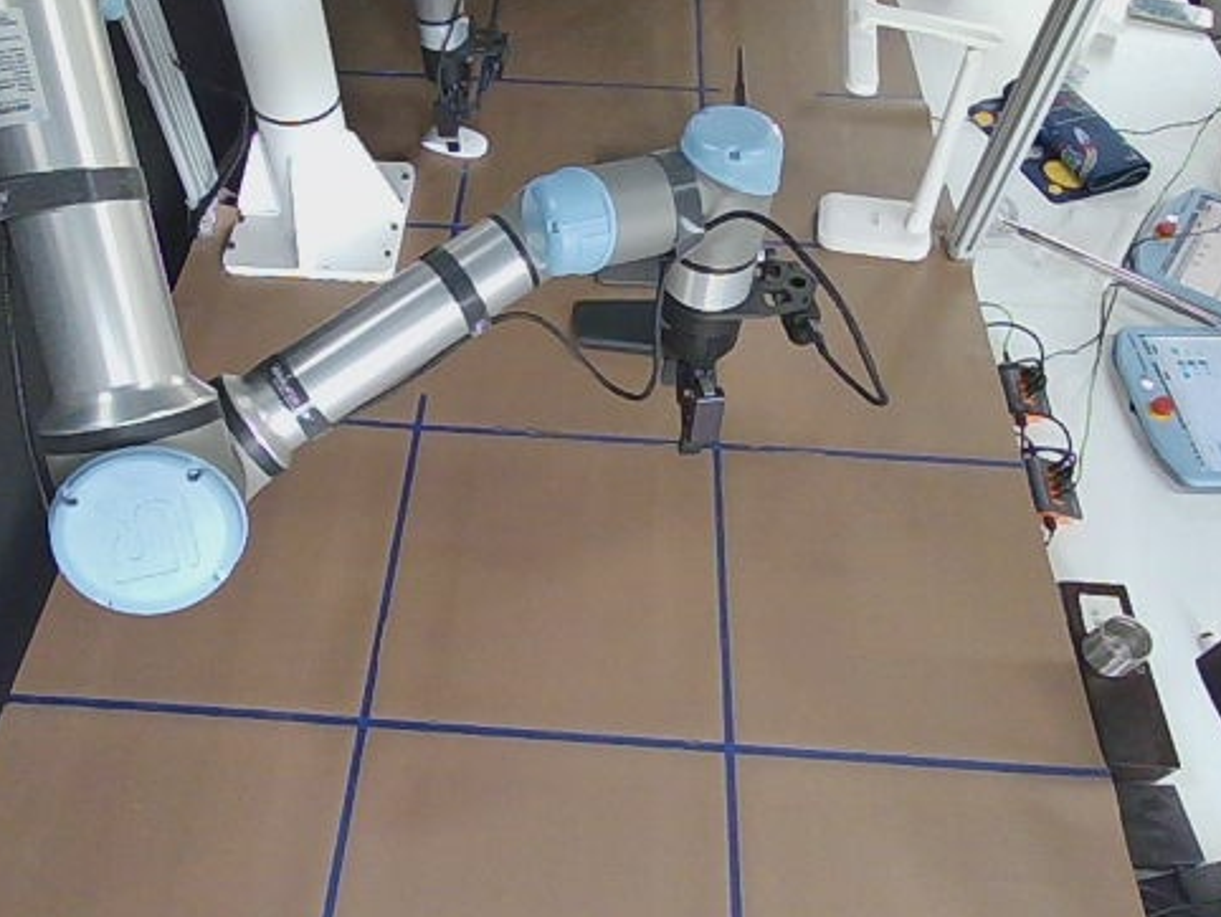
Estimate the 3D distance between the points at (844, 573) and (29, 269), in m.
0.911
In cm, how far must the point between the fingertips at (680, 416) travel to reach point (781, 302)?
17.3
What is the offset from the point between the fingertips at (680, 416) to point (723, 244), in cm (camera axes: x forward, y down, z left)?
-21.3, -12.3, -0.2
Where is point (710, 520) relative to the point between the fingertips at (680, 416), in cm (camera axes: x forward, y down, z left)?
23.1, 11.8, -7.2
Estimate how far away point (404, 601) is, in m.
1.109
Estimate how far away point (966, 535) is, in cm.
115.7
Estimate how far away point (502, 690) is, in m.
1.045
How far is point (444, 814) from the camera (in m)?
0.970
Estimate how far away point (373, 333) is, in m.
0.770
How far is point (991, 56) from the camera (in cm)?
122.7
